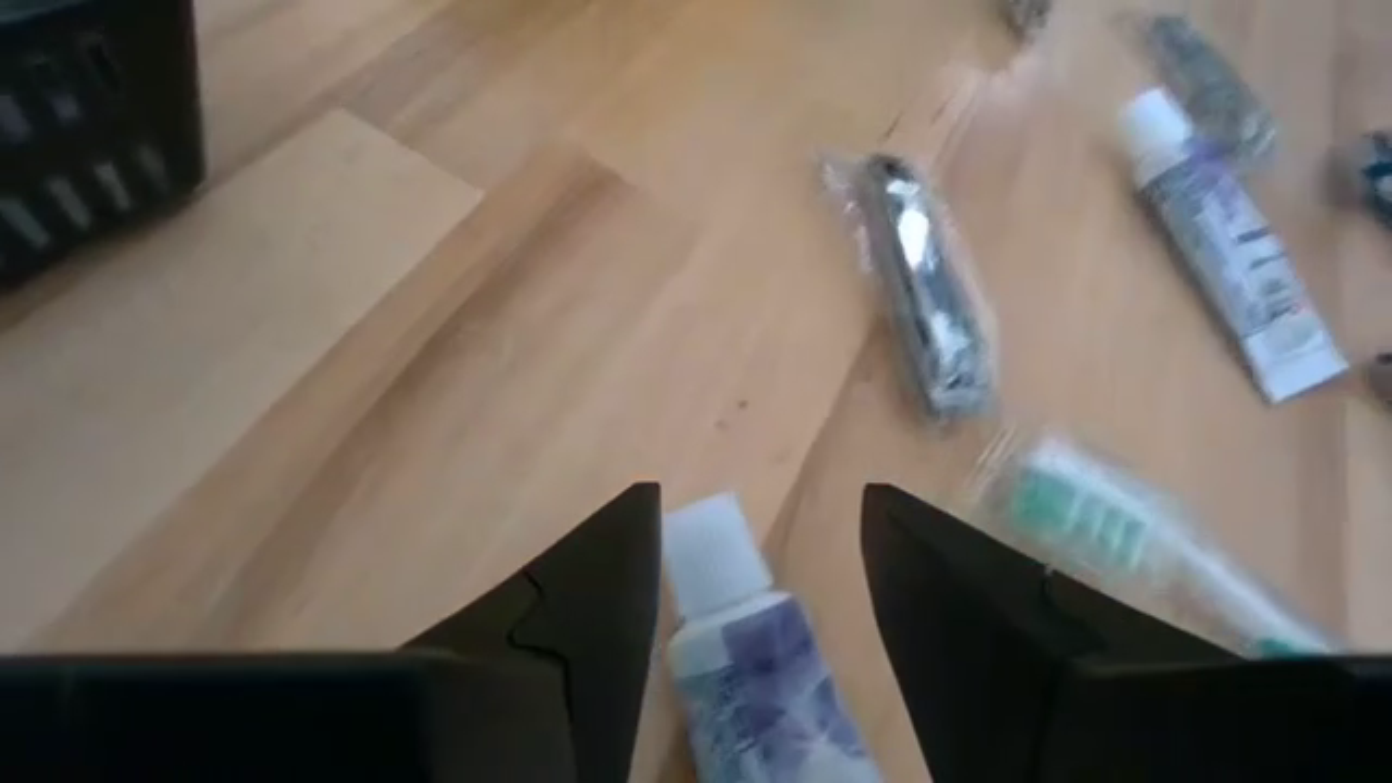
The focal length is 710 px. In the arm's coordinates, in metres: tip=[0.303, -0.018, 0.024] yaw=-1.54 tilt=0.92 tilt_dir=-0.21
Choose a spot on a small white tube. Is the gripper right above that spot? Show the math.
Small white tube: at (740, 651)
Where the gripper would land: (717, 567)
Error right in the image: about 0.002 m
Error up in the image: about -0.016 m
Image right, in the arm's axes = (cos(yaw), sin(yaw)) = (cos(-1.54), sin(-1.54)) = (0.031, -1.000)
Image up, in the arm's axes = (-sin(yaw), cos(yaw)) = (1.000, 0.031)
Move = error right * image right + error up * image up = 0.002 * (0.031, -1.000) + (-0.016) * (1.000, 0.031) = (-0.016, -0.002) m
Goal = tip + move = (0.303, -0.018) + (-0.016, -0.002) = (0.287, -0.020) m
Length of the move = sqrt((-0.016)^2 + (-0.002)^2) = 0.016 m
Lined up (within 0.02 m)? 0.016 < 0.02, so yes
